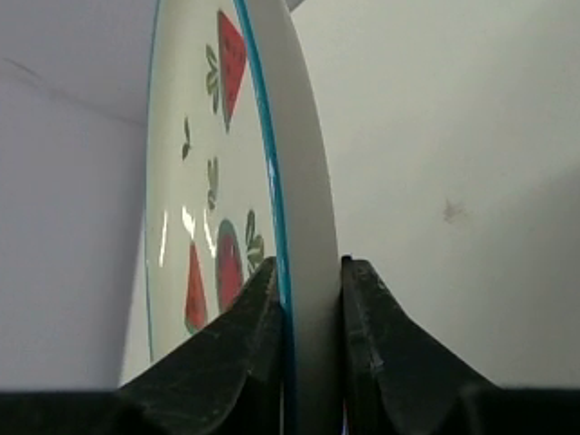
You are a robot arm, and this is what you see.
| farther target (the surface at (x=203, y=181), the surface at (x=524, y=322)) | the surface at (x=524, y=322) |
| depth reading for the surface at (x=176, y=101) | 0.25 metres |
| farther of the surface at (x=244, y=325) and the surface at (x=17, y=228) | the surface at (x=17, y=228) |
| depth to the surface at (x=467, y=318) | 0.36 metres |
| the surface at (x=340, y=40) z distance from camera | 0.55 metres |
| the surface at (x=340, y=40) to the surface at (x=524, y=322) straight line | 0.30 metres |
